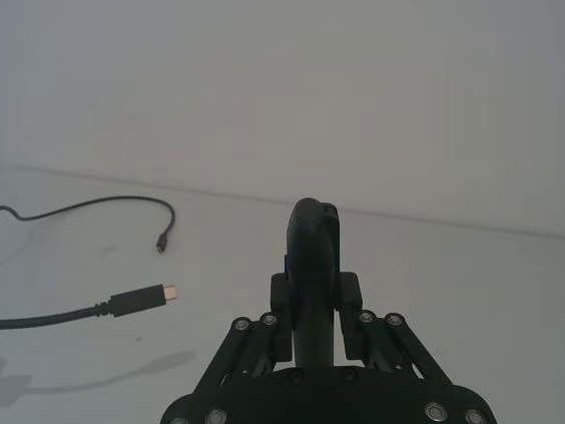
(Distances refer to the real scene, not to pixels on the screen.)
The distance separating the spot at (361, 167) and the spot at (390, 220) is roughly 0.092m.
The distance separating the spot at (292, 82) and the spot at (237, 216) is roughly 0.210m.
The distance separating the spot at (355, 418) and the spot at (324, 254) is roughly 0.066m.
